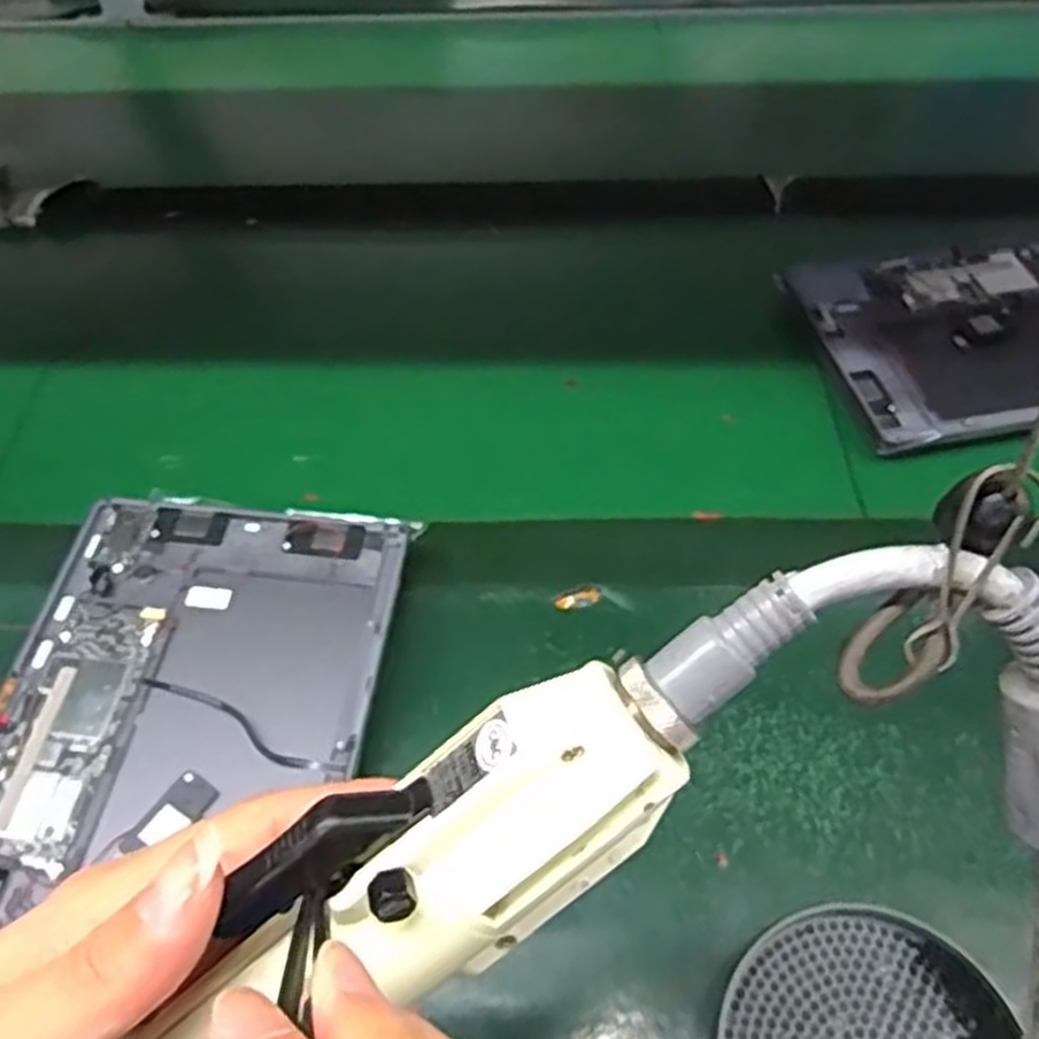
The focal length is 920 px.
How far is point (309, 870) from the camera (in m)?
0.174
